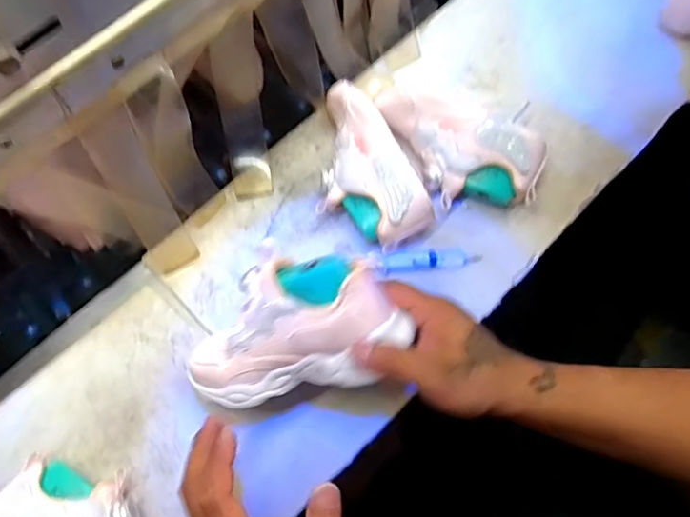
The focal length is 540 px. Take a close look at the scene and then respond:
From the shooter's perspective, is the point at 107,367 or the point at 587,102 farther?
the point at 587,102

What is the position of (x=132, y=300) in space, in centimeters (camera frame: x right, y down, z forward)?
(-22.0, 4.4, 54.9)

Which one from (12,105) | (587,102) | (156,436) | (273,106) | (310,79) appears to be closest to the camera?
(12,105)

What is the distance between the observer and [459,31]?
681 mm

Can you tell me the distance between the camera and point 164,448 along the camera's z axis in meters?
0.493

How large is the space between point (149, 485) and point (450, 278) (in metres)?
0.347

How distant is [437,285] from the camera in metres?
0.554

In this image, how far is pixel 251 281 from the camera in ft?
1.408

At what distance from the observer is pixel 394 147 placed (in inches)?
21.19

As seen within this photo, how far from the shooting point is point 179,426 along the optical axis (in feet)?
1.645

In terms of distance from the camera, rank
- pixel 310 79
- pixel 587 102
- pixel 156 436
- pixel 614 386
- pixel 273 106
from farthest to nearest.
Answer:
pixel 273 106 → pixel 587 102 → pixel 310 79 → pixel 156 436 → pixel 614 386

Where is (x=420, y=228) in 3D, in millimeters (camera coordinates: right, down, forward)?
(73, -30, 539)

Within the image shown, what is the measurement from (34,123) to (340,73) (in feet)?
1.154

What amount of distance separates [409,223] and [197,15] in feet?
0.859

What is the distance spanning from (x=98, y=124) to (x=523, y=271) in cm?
41.9

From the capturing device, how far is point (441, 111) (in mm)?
560

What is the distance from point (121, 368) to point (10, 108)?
267 mm

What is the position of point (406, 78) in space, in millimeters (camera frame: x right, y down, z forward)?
(73, -216, 660)

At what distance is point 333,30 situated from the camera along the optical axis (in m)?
0.582

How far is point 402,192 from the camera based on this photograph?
0.530m

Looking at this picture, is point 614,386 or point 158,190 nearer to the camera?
point 614,386

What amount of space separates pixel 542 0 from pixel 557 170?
0.238 m
